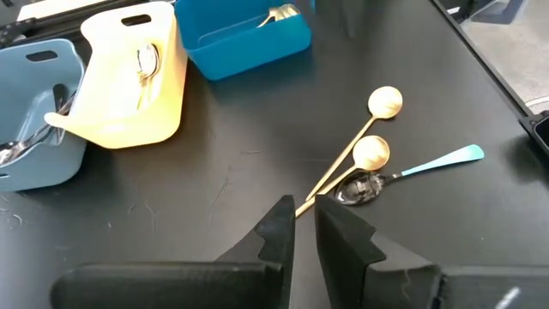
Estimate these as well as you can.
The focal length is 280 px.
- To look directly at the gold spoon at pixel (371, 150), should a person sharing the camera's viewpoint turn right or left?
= right
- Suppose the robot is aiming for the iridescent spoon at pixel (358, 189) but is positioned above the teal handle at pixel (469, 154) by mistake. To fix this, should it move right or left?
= left
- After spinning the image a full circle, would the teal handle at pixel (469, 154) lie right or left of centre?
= right
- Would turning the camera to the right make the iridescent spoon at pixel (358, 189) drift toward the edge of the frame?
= no
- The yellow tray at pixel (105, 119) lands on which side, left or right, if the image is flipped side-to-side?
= right
